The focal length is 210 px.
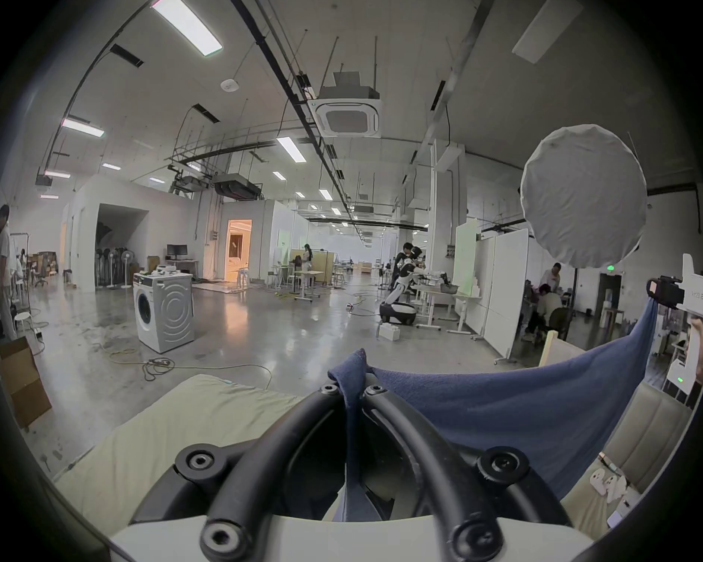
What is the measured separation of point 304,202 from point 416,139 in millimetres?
4531

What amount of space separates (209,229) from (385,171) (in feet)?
21.621

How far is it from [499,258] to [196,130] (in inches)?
343.80

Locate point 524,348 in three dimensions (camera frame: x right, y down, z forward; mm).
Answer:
(2994, 1161, 2740)

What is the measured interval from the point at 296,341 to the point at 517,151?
768.3 centimetres

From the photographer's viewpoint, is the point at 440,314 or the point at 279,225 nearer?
the point at 440,314

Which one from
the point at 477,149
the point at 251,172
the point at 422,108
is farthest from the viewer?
the point at 251,172

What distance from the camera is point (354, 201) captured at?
795.7cm

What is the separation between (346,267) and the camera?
712.9 centimetres

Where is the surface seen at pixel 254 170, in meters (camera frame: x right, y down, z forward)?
(-3.476, -3.981, 6.446)

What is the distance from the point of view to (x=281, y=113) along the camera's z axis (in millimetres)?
4363

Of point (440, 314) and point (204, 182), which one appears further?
point (204, 182)

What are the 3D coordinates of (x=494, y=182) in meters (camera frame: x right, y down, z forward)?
(5.028, -3.480, 5.870)

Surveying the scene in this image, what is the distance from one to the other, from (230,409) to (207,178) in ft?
24.486

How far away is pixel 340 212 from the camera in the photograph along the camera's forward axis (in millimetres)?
7559

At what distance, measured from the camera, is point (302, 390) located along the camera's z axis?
1.643 metres

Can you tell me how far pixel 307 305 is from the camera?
496.3 centimetres

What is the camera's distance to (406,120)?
14.958 feet

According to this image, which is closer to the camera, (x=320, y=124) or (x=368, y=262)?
(x=320, y=124)

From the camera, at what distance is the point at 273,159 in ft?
21.305

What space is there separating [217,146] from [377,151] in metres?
5.509

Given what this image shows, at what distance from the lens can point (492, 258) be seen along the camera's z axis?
3.047 metres

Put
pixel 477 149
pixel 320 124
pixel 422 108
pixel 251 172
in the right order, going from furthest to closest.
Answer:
pixel 251 172 > pixel 477 149 > pixel 422 108 > pixel 320 124
